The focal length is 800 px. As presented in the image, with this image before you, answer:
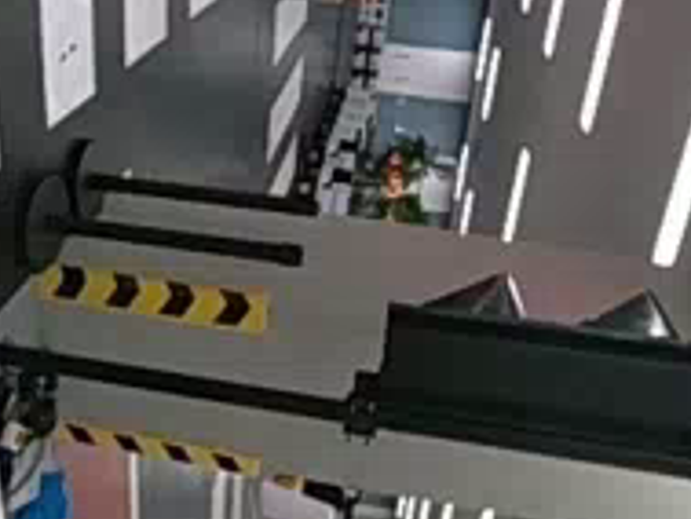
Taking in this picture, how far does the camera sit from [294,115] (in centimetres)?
853.8

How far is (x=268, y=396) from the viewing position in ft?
5.892

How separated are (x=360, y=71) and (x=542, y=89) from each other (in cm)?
654.6

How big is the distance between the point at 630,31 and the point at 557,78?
2214mm

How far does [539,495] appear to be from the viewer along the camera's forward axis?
2812 millimetres

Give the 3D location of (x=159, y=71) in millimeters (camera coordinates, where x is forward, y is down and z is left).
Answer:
(3612, -885, 879)

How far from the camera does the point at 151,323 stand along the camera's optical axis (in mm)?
2720

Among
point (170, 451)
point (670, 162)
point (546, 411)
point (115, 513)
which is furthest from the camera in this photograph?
point (670, 162)

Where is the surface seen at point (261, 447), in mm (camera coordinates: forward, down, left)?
(2848, 662, 304)

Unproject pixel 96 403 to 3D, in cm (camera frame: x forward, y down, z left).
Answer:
(284.5, 52.1, 90.1)

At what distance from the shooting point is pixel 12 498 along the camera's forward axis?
2.596m

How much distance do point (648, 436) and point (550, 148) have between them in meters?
6.321

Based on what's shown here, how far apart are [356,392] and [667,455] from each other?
0.663 metres

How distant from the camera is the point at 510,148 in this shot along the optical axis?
977.7 cm

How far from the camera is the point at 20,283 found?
8.266 ft

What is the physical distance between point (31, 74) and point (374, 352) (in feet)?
4.651

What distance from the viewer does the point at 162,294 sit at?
8.525 ft

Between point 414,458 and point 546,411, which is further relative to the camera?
point 414,458

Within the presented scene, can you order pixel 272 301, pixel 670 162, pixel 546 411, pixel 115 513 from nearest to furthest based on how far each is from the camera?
pixel 546 411
pixel 272 301
pixel 115 513
pixel 670 162

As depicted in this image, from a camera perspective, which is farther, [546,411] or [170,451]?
[170,451]

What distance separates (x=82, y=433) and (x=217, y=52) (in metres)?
2.620

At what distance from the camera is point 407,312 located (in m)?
1.827

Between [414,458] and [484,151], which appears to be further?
[484,151]
